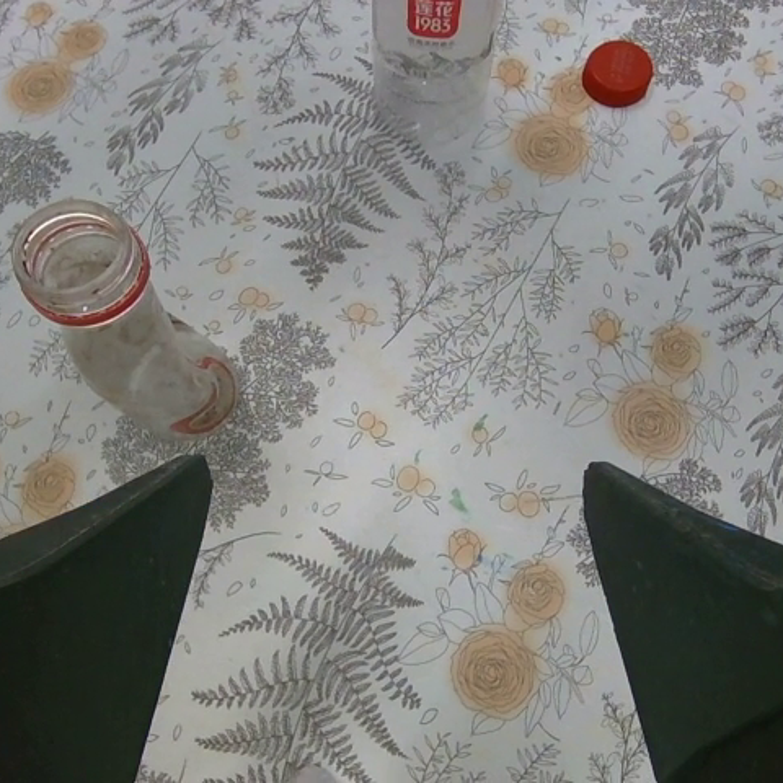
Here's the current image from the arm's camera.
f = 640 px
To help a person at the camera spot the red cap located at (617, 74), should I tell them it's left or right of the bottle located at (80, 261)?
Right.
If a vertical line through the gripper splits the frame and I delete the piece holding the red cap located at (617, 74), is it the left or right piece that gets deleted?
Right.
For which would a laser rangefinder at the camera measure a longer light flight time: the bottle located at (80, 261) or the red cap located at (617, 74)?
The red cap.
